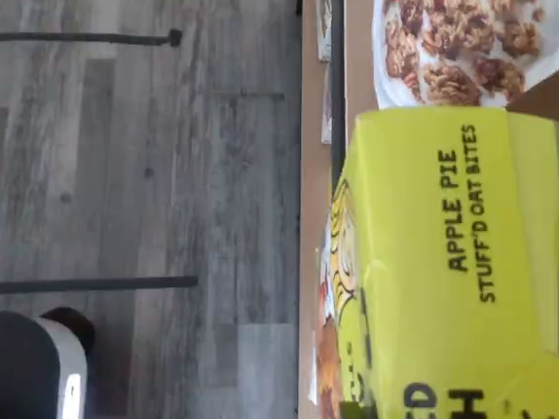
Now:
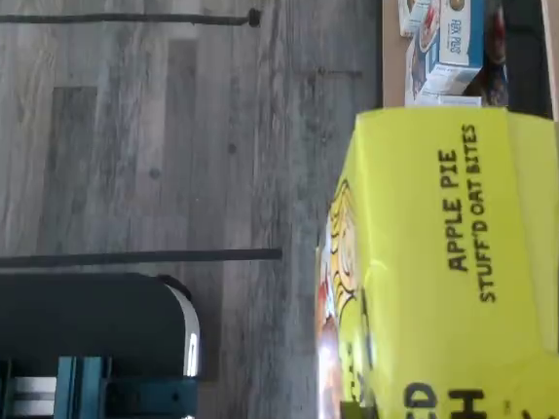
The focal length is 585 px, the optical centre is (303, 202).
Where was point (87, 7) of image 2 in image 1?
[1, 26]
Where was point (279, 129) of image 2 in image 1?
[197, 152]
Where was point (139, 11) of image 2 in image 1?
[56, 30]
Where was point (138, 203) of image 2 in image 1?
[48, 229]
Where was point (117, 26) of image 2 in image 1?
[32, 45]
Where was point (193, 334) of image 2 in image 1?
[74, 375]
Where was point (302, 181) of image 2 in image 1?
[220, 206]
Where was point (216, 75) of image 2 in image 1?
[134, 96]
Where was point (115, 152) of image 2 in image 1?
[25, 176]
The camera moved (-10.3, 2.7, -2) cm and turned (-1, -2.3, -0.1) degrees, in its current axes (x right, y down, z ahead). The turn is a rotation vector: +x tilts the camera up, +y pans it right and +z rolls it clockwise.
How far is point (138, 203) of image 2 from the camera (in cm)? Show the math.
In image 1: (48, 229)
Lens distortion: small
Corrected for the turn = (48, 229) rotated by (1, 2.3, 0.1) degrees = (76, 218)
Shift in x = 76 - 138 = -62 px
Pixels from centre = 76 - 303 = -227 px
Depth = (focal length * move right - pixels from centre * move ahead) / shift = (585 * (-10.3) - (-227) * (-2)) / (-62) = (-6025.5 - 454) / (-62) = -6479.5 / (-62) = 104.5 cm
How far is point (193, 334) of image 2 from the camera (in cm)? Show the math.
In image 1: (74, 375)
Lens distortion: small
Corrected for the turn = (74, 375) rotated by (1, 2.3, 0.1) degrees = (101, 361)
Shift in x = 101 - 193 = -92 px
Pixels from centre = 101 - 303 = -202 px
Depth = (focal length * move right - pixels from centre * move ahead) / shift = (585 * (-10.3) - (-202) * (-2)) / (-92) = (-6025.5 - 404) / (-92) = -6429.5 / (-92) = 69.9 cm
